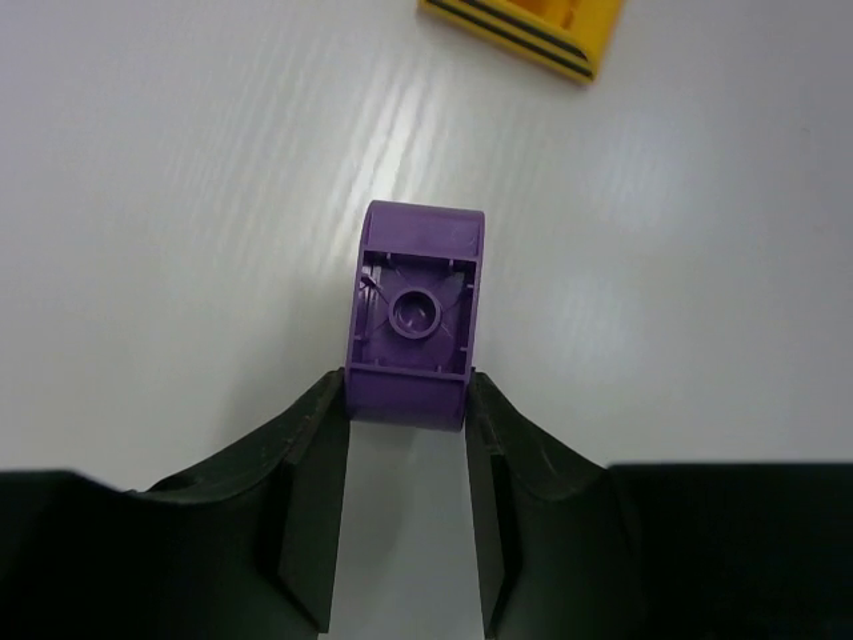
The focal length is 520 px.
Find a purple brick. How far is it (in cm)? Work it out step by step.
Pixel: (409, 354)
Endpoints: (403, 422), (425, 207)
Span in the image = √((425 - 403)² + (422 - 207)²) = 216 px
Real span ≈ 5.7 cm
Distance from the camera = focal length · real span / span in the image = 520 · 5.7 / 216 = 13.7 cm
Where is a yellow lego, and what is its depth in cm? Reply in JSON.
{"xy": [561, 34], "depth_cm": 15.6}
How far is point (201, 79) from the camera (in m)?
0.16
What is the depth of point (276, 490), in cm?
7.6
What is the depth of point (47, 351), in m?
0.16
